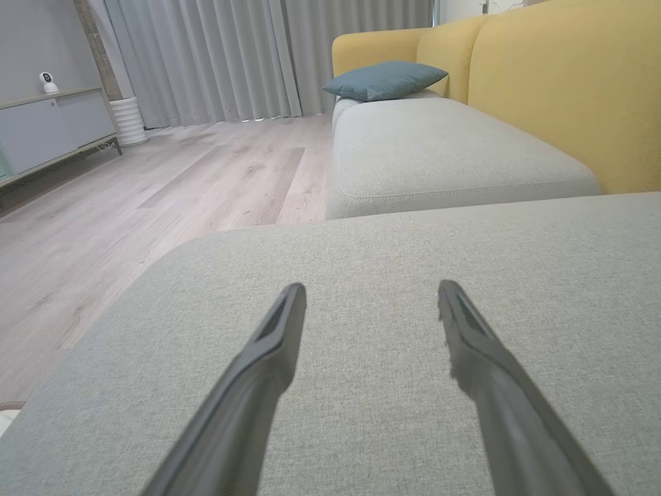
**What's the 3D distance the surface at (287, 210) to the blue pillow near (384, 77) in mm? Digits only.**
803

**Is the surface at (287, 210) less than 720mm from the camera? (Y/N)**
N

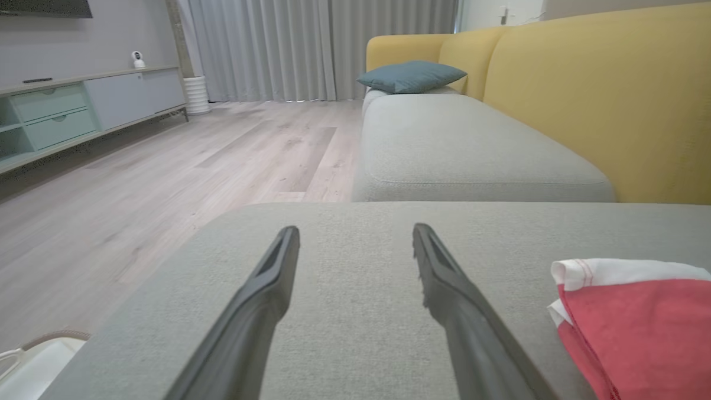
**What's the 3D distance the garment near (643, 327) to the teal pillow near (411, 77) in mm? Digits only.**
1622

**Is the teal pillow near (411, 77) less than 3000mm from the camera? (Y/N)**
Y

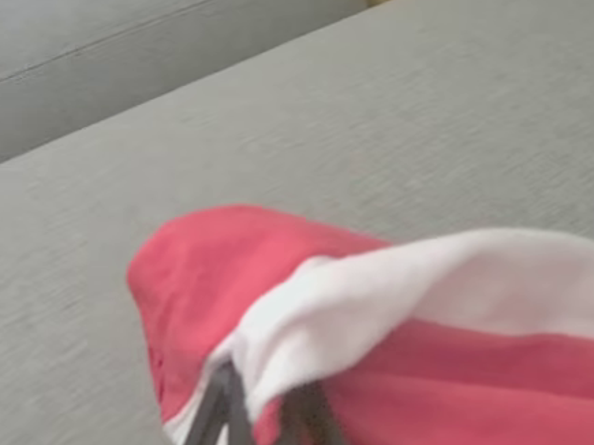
**What's the 3D distance the surface at (335, 183) to the surface at (488, 159) in mm? Digits only.**
60

**Is the surface at (335, 183) less than 130mm from the camera? (Y/N)**
N

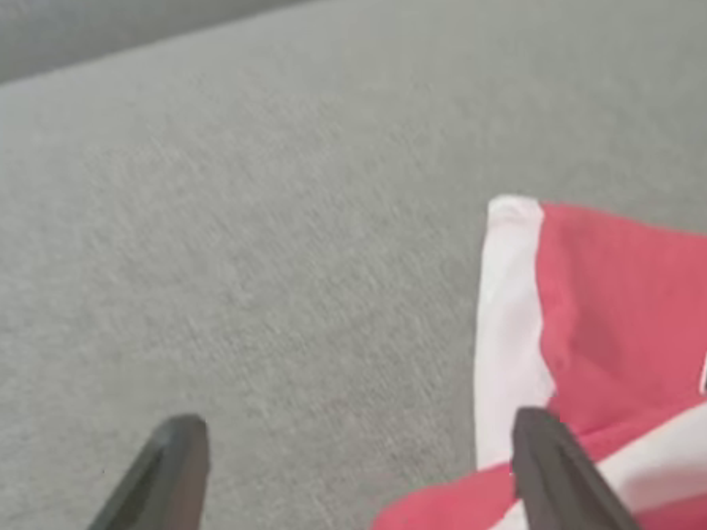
**What's the 3D distance the surface at (234, 407) to the surface at (668, 193) in mm? Digits only.**
155

**Is the surface at (383, 234) less than 400mm from the camera? (Y/N)**
Y

